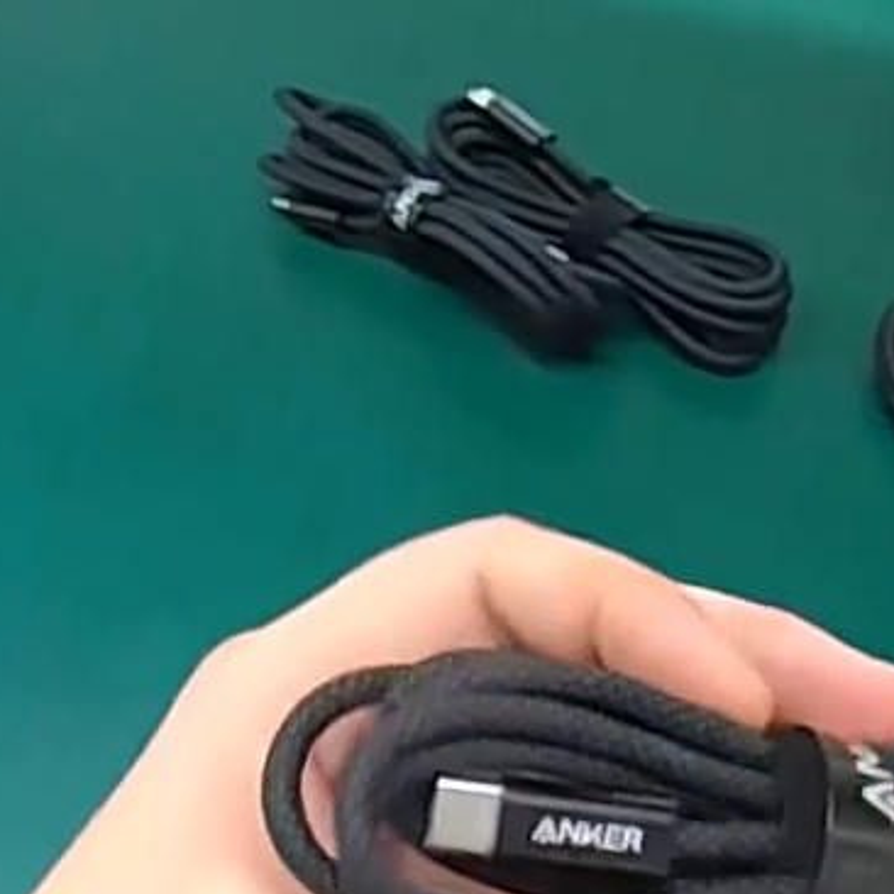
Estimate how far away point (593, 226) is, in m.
0.377
